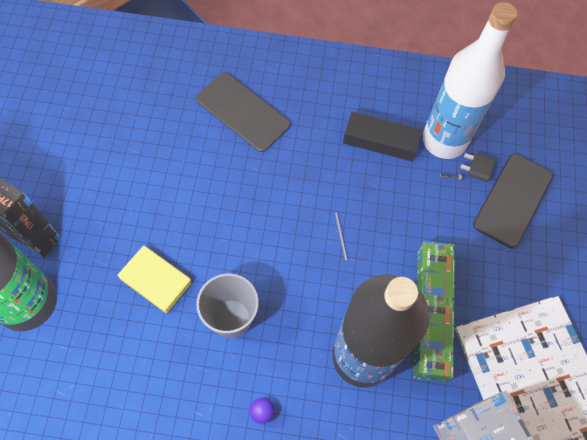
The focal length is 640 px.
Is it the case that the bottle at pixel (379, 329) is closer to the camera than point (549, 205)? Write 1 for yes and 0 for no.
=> 1
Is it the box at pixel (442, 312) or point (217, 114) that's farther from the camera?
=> Point (217, 114)
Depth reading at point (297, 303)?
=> 931 millimeters
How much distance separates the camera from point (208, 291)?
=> 868 millimeters
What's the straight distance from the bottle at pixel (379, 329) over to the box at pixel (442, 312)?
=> 264 millimeters
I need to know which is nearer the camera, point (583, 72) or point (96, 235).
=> Point (96, 235)
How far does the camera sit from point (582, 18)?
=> 2069 millimeters
